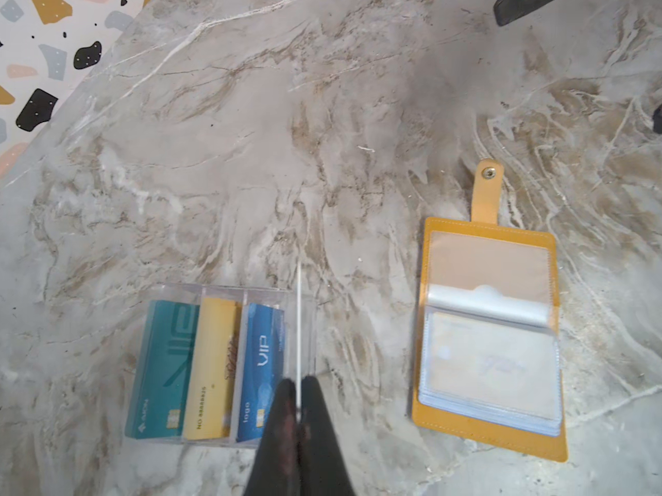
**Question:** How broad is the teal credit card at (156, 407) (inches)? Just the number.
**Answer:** 1.5

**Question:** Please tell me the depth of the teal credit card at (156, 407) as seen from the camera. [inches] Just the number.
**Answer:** 9.6

